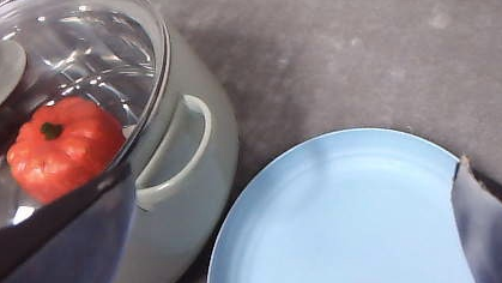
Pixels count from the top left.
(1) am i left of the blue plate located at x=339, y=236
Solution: Yes
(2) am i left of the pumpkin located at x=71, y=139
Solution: No
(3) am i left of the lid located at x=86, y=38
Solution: No
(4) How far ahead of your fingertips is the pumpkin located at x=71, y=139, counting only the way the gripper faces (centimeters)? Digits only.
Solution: 21.9
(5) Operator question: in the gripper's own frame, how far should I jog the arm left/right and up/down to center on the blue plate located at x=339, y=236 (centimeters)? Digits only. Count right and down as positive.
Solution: (3.2, 17.5)
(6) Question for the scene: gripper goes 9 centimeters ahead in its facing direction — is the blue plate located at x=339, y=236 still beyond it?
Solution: Yes
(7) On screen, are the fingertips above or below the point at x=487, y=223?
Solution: Above
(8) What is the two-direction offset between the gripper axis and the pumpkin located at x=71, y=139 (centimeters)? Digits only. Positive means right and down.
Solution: (-15.5, 10.7)
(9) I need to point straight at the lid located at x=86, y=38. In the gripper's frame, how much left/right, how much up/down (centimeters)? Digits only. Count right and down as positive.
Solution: (-17.3, 6.5)
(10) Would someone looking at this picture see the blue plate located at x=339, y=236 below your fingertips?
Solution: Yes
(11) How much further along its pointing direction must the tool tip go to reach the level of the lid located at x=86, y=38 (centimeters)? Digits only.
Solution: 31.8
